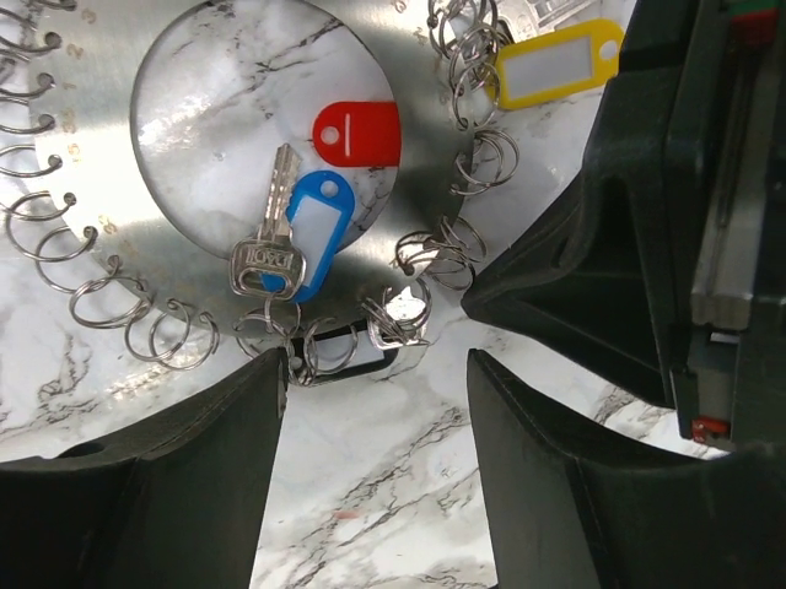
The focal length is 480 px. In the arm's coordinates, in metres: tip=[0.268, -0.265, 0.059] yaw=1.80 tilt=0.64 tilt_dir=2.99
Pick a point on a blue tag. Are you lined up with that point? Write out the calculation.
Blue tag: pixel (321, 209)
Where the gripper would land if lowered straight down: (352, 321)
Gap right in the image ≈ -0.011 m
Gap up in the image ≈ 0.043 m
Image right, in the arm's axes = (cos(yaw), sin(yaw)) = (cos(1.80), sin(1.80)) = (-0.227, 0.974)
Image up, in the arm's axes = (-sin(yaw), cos(yaw)) = (-0.974, -0.227)
Move = gap right * image right + gap up * image up = -0.011 * (-0.227, 0.974) + 0.043 * (-0.974, -0.227) = (-0.039, -0.020) m
Goal = tip + move = (0.268, -0.265) + (-0.039, -0.020) = (0.229, -0.285) m
Length of the move = sqrt((-0.039)^2 + (-0.020)^2) = 0.044 m
Lined up (within 0.02 m)? 0.044 >= 0.02, so no
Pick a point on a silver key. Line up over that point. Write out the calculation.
Silver key: pixel (268, 254)
Where the gripper would land if lowered straight down: (352, 321)
Gap right in the image ≈ -0.030 m
Gap up in the image ≈ 0.027 m
Image right, in the arm's axes = (cos(yaw), sin(yaw)) = (cos(1.80), sin(1.80)) = (-0.227, 0.974)
Image up, in the arm's axes = (-sin(yaw), cos(yaw)) = (-0.974, -0.227)
Move = gap right * image right + gap up * image up = -0.030 * (-0.227, 0.974) + 0.027 * (-0.974, -0.227) = (-0.019, -0.035) m
Goal = tip + move = (0.268, -0.265) + (-0.019, -0.035) = (0.249, -0.300) m
Length of the move = sqrt((-0.019)^2 + (-0.035)^2) = 0.040 m
Lined up already (within 0.02 m)? 0.040 >= 0.02, so no
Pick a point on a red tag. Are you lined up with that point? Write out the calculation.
Red tag: pixel (356, 134)
Where the gripper would land if lowered straight down: (352, 321)
Gap right in the image ≈ 0.003 m
Gap up in the image ≈ 0.068 m
Image right, in the arm's axes = (cos(yaw), sin(yaw)) = (cos(1.80), sin(1.80)) = (-0.227, 0.974)
Image up, in the arm's axes = (-sin(yaw), cos(yaw)) = (-0.974, -0.227)
Move = gap right * image right + gap up * image up = 0.003 * (-0.227, 0.974) + 0.068 * (-0.974, -0.227) = (-0.067, -0.013) m
Goal = tip + move = (0.268, -0.265) + (-0.067, -0.013) = (0.201, -0.278) m
Length of the move = sqrt((-0.067)^2 + (-0.013)^2) = 0.068 m
Lined up (within 0.02 m)? 0.068 >= 0.02, so no
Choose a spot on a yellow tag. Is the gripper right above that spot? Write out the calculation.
Yellow tag: pixel (553, 66)
Where the gripper would land if lowered straight down: (352, 321)
Gap right in the image ≈ 0.074 m
Gap up in the image ≈ 0.092 m
Image right, in the arm's axes = (cos(yaw), sin(yaw)) = (cos(1.80), sin(1.80)) = (-0.227, 0.974)
Image up, in the arm's axes = (-sin(yaw), cos(yaw)) = (-0.974, -0.227)
Move = gap right * image right + gap up * image up = 0.074 * (-0.227, 0.974) + 0.092 * (-0.974, -0.227) = (-0.106, 0.051) m
Goal = tip + move = (0.268, -0.265) + (-0.106, 0.051) = (0.162, -0.214) m
Length of the move = sqrt((-0.106)^2 + 0.051^2) = 0.118 m
Lined up (within 0.02 m)? 0.118 >= 0.02, so no
